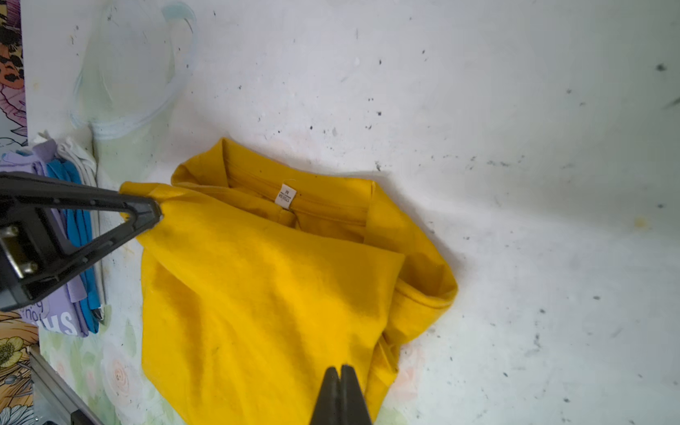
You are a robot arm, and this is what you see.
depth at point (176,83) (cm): 26.9
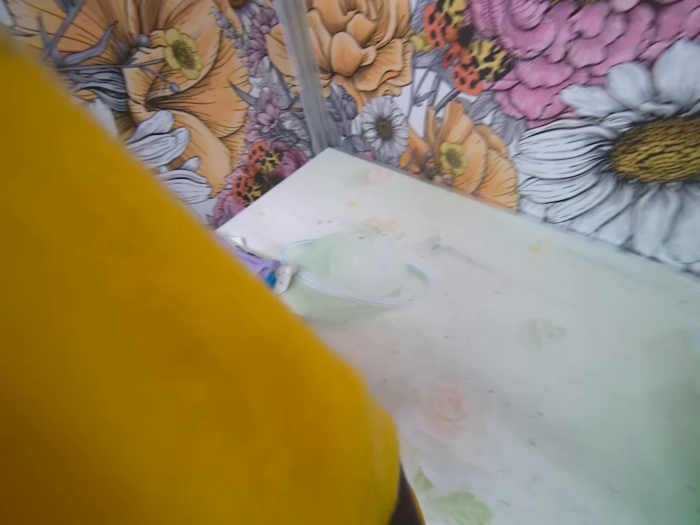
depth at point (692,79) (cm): 29.3
